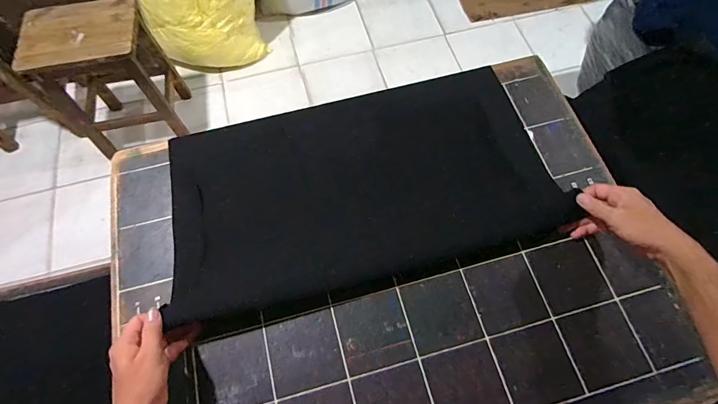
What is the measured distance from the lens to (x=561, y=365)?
507 mm

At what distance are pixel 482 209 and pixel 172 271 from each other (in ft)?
1.602

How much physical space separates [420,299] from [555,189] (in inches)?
11.24

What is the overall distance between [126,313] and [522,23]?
2.256 metres

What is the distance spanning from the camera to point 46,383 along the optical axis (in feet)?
4.361

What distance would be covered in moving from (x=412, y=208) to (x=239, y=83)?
1.632 m

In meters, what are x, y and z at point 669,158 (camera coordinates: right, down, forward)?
(0.776, -0.110, 0.928)

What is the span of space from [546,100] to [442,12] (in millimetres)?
1691

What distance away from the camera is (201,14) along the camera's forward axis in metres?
1.641

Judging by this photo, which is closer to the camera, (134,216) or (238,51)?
(134,216)

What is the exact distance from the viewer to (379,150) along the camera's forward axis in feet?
2.008

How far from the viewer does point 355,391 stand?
494 millimetres

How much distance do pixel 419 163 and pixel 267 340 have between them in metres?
0.357

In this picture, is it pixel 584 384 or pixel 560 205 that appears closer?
pixel 584 384

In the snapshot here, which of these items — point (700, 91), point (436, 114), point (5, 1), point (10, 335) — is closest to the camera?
point (436, 114)

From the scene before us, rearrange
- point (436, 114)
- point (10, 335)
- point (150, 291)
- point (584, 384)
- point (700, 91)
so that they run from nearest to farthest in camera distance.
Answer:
point (584, 384), point (150, 291), point (436, 114), point (700, 91), point (10, 335)

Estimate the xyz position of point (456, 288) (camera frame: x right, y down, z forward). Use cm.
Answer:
(14.2, 12.6, 54.3)

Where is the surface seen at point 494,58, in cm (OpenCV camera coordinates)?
(75.2, -79.8, 206.2)

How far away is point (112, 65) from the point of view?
169.8 centimetres

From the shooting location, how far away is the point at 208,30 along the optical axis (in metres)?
1.704

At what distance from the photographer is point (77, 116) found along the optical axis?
1.546 m

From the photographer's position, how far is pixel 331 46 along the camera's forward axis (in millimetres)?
2012

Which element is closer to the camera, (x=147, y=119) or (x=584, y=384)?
(x=584, y=384)
